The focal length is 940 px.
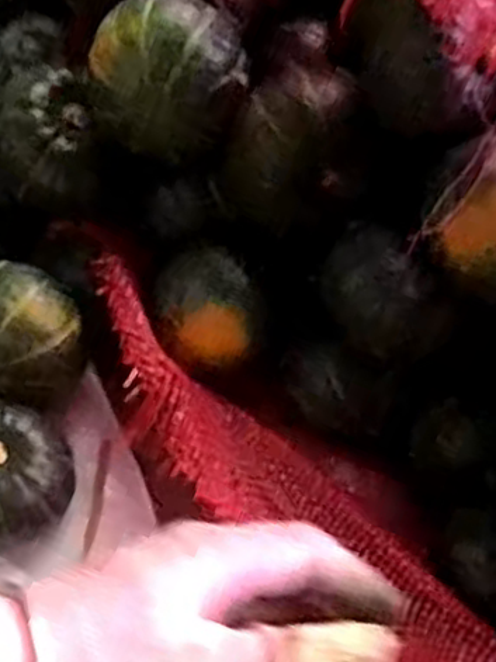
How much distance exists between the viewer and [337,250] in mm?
582

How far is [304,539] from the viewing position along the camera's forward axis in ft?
1.007

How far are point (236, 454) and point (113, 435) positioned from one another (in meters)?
0.107

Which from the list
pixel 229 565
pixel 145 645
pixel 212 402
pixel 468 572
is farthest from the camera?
pixel 212 402

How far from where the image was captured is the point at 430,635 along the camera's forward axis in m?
0.514

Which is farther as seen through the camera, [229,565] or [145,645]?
[229,565]

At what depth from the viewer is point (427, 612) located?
1.724ft

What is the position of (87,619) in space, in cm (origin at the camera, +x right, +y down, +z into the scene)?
(-4.4, 7.9, 25.3)

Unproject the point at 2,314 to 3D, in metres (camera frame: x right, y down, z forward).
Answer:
(-0.156, -0.010, 0.594)

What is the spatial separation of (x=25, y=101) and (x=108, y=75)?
0.081m

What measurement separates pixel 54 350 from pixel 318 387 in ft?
0.563

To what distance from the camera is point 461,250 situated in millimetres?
501

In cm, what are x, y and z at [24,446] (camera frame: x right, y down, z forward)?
(-14.2, 7.3, 59.1)

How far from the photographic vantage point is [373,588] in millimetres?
306

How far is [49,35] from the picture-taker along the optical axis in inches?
28.91

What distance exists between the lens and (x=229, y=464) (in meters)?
0.574

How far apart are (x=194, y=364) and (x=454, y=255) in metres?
0.189

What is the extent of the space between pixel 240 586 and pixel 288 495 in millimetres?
290

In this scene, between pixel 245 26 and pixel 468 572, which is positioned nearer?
pixel 468 572

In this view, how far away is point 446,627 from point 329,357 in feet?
0.587

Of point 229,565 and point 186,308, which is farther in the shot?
point 186,308

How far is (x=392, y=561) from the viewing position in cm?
55.0

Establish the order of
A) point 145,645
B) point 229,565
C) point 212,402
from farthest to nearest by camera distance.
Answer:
point 212,402
point 229,565
point 145,645
